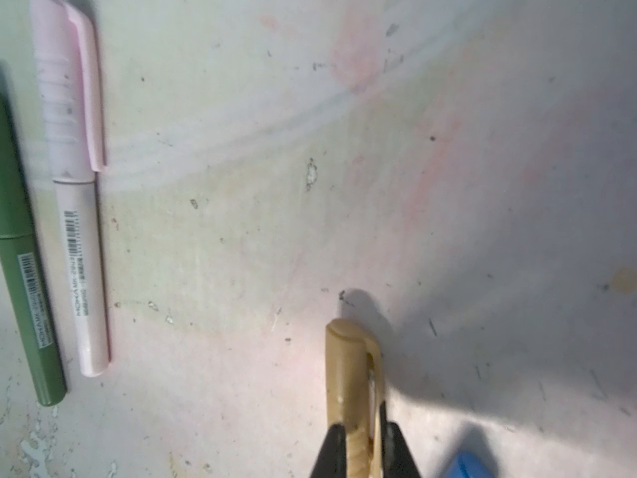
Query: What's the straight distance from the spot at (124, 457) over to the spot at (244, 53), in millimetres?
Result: ~187 mm.
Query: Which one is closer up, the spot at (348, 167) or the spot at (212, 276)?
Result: The spot at (348, 167).
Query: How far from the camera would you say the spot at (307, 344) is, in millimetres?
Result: ~116 mm.
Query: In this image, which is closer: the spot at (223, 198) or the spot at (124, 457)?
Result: The spot at (223, 198).
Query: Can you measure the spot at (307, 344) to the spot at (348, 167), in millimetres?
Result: ~58 mm.
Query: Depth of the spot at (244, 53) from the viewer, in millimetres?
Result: ~106 mm.
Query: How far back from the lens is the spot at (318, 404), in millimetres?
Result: ~118 mm.
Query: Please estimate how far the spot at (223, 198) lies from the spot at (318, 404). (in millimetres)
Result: ~75 mm.
